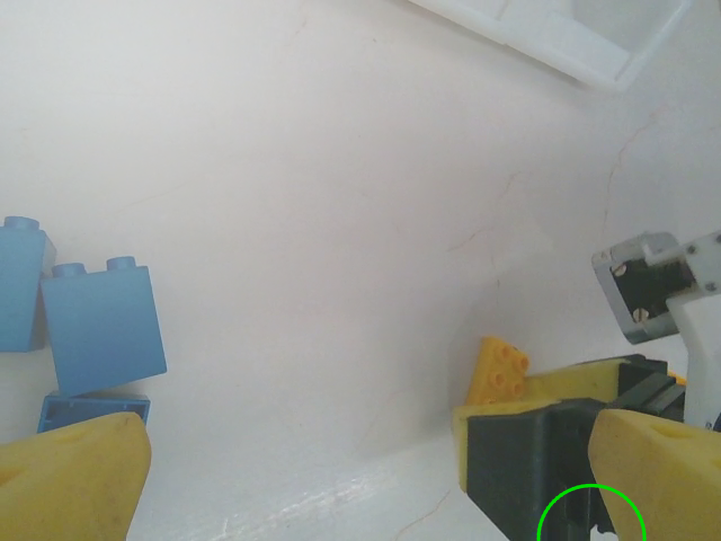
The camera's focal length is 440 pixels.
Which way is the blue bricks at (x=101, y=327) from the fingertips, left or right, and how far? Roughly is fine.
My estimate is 87 mm to the left.

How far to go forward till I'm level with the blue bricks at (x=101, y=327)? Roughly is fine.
Close to 52 mm.

